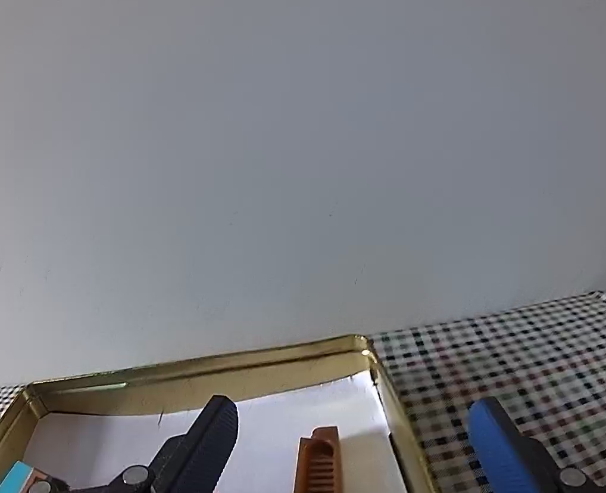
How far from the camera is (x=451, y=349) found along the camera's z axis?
27.2 cm

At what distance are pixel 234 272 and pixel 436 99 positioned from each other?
0.690 ft

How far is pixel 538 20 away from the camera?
0.760ft

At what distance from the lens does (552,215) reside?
0.287 m

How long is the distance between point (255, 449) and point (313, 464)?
0.048 metres

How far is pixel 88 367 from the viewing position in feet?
1.038

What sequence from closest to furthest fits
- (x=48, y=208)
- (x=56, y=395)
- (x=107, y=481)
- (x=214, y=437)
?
1. (x=214, y=437)
2. (x=107, y=481)
3. (x=56, y=395)
4. (x=48, y=208)

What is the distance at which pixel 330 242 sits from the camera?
0.289 m

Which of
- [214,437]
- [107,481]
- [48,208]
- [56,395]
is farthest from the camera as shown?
[48,208]

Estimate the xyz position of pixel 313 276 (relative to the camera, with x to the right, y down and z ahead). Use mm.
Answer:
(8, 24, 297)

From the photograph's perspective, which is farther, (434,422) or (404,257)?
(404,257)

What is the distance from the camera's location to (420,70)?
0.821 ft

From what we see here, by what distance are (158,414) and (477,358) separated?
24.9 cm

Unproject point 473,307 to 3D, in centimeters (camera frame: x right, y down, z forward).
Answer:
(15.7, 5.4, 31.0)

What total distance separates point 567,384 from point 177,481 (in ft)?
0.853

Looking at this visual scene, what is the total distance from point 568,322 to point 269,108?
31.5 centimetres

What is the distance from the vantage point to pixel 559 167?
274 mm

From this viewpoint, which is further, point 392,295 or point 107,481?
point 392,295

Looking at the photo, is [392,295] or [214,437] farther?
[392,295]

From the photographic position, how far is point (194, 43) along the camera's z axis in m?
0.239

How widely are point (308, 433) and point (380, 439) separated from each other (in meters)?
0.045

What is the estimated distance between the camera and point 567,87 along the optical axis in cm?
25.1

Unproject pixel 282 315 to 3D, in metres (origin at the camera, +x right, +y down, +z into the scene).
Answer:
(-0.018, 0.058, 0.306)
